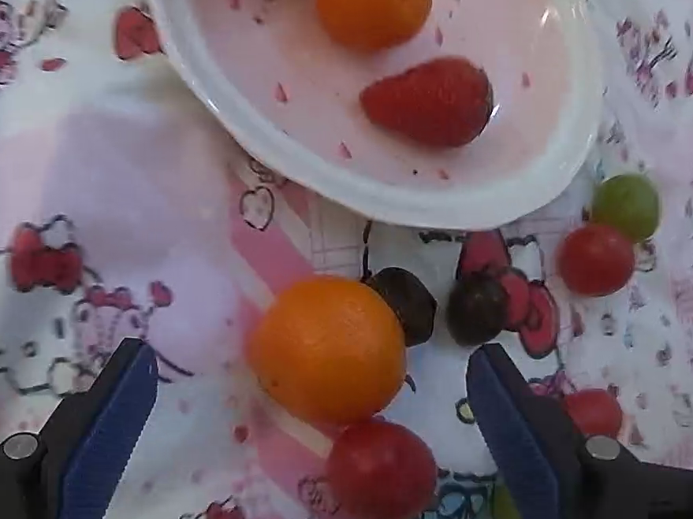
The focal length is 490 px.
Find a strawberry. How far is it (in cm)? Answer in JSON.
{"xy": [436, 104], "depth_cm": 16.1}
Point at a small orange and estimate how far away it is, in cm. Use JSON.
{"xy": [327, 349], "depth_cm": 12.3}
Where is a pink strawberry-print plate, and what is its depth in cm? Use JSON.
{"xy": [244, 36], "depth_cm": 16.7}
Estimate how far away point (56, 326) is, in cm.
12.7
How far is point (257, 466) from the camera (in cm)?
13.4
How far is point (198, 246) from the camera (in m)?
0.147
